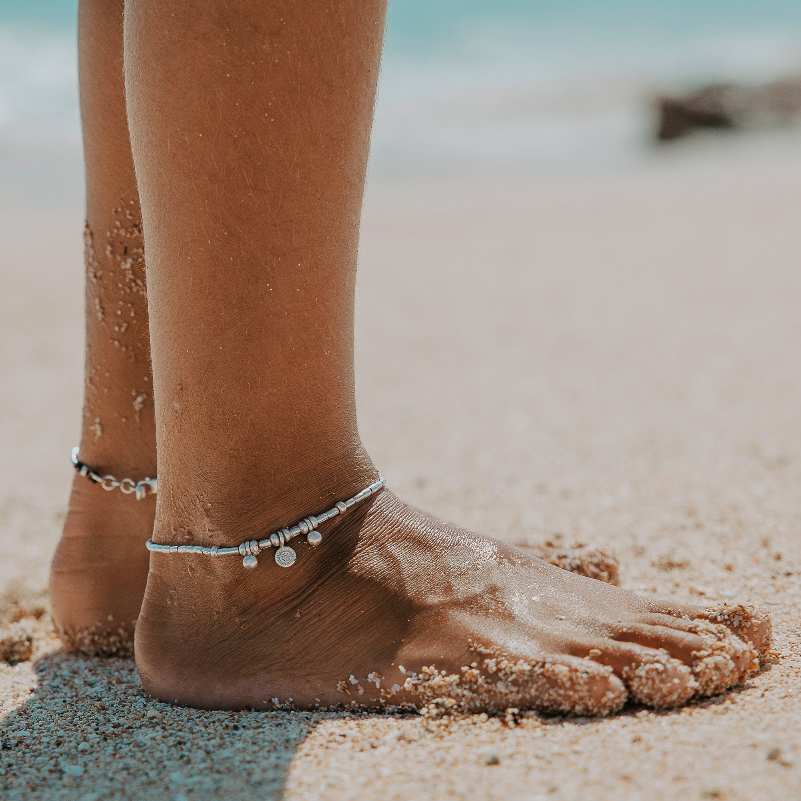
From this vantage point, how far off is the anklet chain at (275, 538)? 46.4 cm
